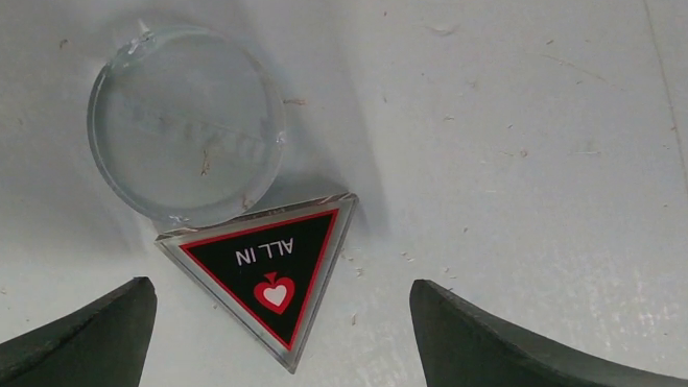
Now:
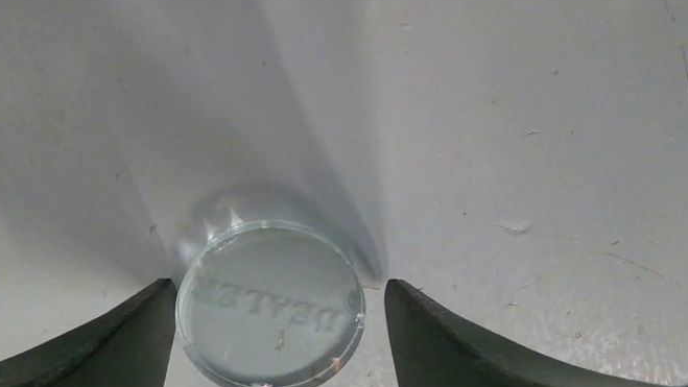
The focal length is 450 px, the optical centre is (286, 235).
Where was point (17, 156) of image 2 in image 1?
out of view
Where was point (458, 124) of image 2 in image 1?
out of view
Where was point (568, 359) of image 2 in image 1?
[516, 182]
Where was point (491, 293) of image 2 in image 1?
[424, 106]
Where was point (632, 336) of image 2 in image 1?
[581, 152]
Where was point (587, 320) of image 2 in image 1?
[531, 135]
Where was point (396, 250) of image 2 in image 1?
[315, 58]
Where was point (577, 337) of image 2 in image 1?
[523, 156]
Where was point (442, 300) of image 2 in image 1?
[372, 116]
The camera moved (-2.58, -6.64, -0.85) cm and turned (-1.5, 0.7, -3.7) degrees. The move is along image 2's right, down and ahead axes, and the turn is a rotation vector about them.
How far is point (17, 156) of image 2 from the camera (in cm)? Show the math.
In image 1: out of view, so can't triangulate
Estimated depth ≈ 13.7 cm
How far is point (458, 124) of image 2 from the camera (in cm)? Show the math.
In image 1: out of view, so can't triangulate
Estimated depth ≈ 14.3 cm
